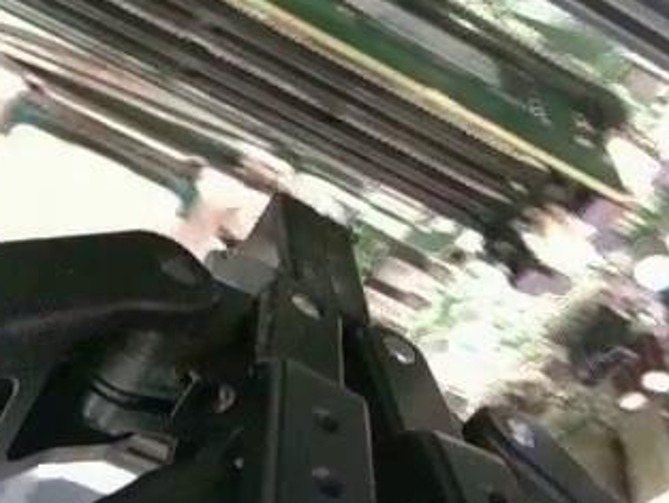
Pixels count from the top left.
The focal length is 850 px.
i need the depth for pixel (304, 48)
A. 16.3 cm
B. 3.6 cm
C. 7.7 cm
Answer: A.
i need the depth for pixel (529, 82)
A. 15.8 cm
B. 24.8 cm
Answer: A.
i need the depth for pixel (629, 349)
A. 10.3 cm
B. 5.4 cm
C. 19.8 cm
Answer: C.
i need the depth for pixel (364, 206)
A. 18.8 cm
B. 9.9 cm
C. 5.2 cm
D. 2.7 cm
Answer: A.
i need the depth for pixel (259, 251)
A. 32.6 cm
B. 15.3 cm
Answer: B.
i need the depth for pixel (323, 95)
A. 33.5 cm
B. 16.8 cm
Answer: B.
